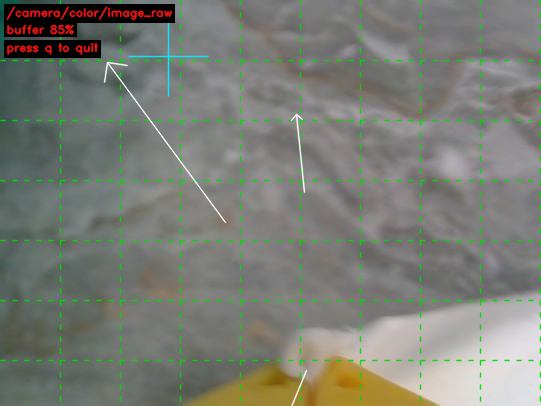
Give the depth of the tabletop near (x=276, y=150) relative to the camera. Approximately 0.193 m
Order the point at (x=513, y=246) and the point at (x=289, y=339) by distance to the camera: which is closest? The point at (x=289, y=339)
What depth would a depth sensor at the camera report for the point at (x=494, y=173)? Approximately 0.208 m
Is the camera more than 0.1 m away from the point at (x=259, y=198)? Yes
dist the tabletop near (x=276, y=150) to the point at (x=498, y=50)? Approximately 0.143 m
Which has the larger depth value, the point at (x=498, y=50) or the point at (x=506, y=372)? The point at (x=498, y=50)
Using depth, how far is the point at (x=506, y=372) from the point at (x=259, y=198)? Approximately 0.117 m
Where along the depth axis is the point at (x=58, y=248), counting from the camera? Approximately 0.164 m
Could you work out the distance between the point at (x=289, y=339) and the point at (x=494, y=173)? Approximately 0.128 m
